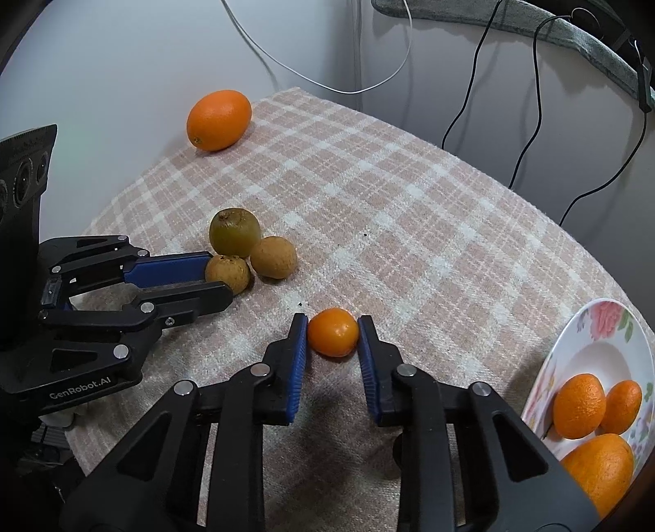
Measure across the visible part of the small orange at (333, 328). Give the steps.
Real size ≈ 2.3 cm
Endpoints: (333, 307), (333, 357)
Apparent size = 357 − 307 = 50 px
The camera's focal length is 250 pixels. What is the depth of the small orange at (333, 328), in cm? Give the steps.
Distance = focal length × real size / apparent size = 250 × 2.3 / 50 = 11.5 cm
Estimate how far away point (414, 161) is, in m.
0.196
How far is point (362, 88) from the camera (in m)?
0.411
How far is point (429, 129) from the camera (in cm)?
38.1
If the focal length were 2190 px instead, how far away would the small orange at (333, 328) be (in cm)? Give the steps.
Distance = focal length × real size / apparent size = 2190 × 2.3 / 50 = 100.7 cm
